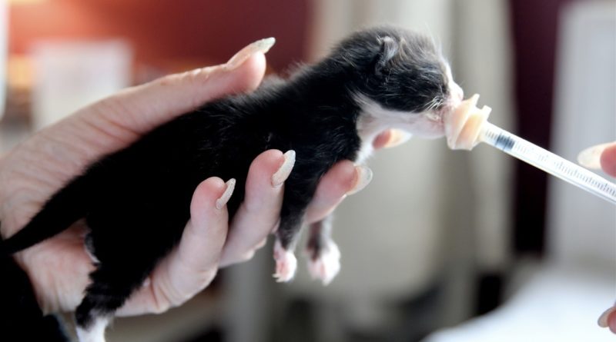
**Let me know the depth of the rubber nipple on syringe at <466, 124>.**
roughly 31.5 centimetres

